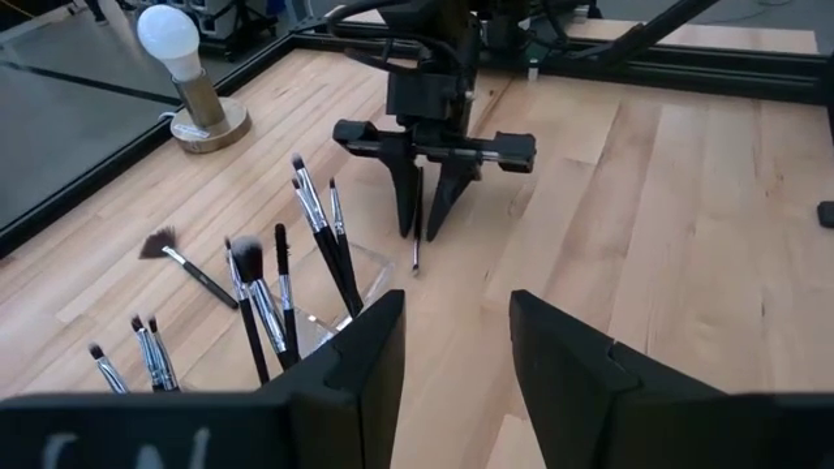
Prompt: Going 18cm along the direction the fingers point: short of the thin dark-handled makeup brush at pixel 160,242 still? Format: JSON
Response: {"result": true}

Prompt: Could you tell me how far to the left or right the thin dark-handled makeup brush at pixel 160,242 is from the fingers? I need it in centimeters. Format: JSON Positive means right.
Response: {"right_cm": -27.4}

